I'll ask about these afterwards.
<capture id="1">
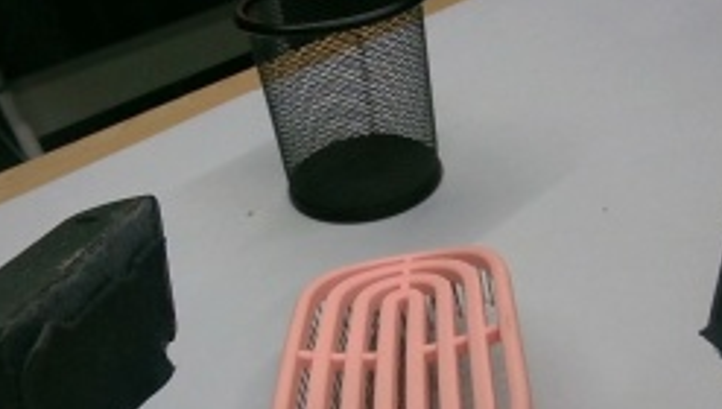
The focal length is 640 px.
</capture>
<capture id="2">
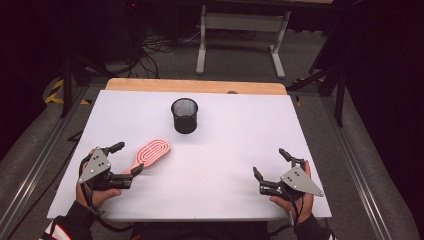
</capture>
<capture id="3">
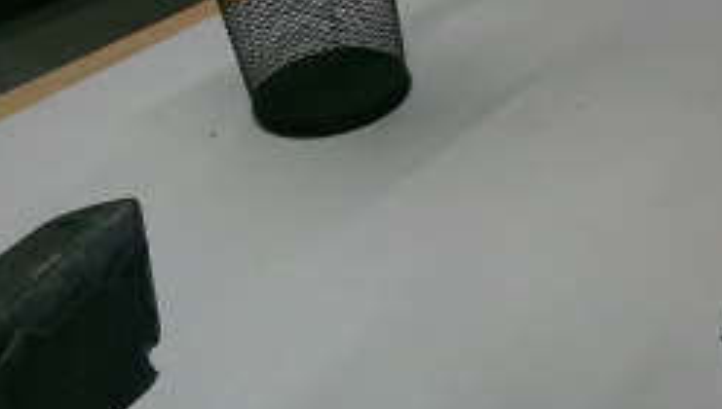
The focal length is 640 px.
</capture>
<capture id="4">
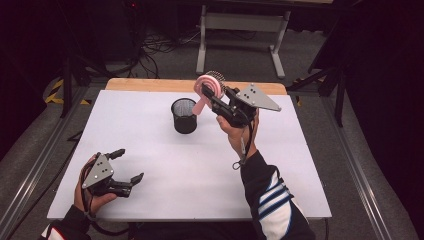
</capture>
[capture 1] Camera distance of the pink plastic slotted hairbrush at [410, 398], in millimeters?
The pink plastic slotted hairbrush at [410, 398] lies at roughly 172 mm from the camera.
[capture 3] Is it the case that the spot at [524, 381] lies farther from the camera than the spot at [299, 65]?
No
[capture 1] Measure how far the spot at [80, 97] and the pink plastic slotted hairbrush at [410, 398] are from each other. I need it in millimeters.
The segment joining the spot at [80, 97] and the pink plastic slotted hairbrush at [410, 398] has a length of 1686 mm.
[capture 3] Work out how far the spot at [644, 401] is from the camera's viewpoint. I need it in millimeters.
The estimated depth of the spot at [644, 401] from the camera is 162 mm.
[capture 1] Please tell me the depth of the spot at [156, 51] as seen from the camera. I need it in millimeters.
The spot at [156, 51] lies at roughly 1765 mm from the camera.
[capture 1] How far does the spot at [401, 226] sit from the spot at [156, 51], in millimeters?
The vector from the spot at [156, 51] to the spot at [401, 226] has a length of 1618 mm.
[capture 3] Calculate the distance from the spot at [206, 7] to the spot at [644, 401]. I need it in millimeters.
Between the spot at [206, 7] and the spot at [644, 401], the distance is 487 mm.
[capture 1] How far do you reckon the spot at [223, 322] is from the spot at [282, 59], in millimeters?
The real-world distance between the spot at [223, 322] and the spot at [282, 59] is approximately 115 mm.
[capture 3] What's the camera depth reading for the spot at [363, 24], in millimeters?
The camera is separated from the spot at [363, 24] by 296 mm.
